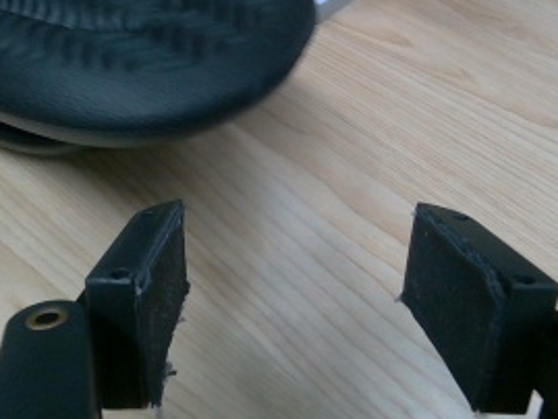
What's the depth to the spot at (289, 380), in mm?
141
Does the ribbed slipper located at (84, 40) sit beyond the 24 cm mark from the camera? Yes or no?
no
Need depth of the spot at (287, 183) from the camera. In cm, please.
18
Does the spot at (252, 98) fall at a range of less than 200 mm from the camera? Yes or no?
yes
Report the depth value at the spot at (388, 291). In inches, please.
6
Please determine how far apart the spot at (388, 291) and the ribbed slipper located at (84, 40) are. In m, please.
0.12
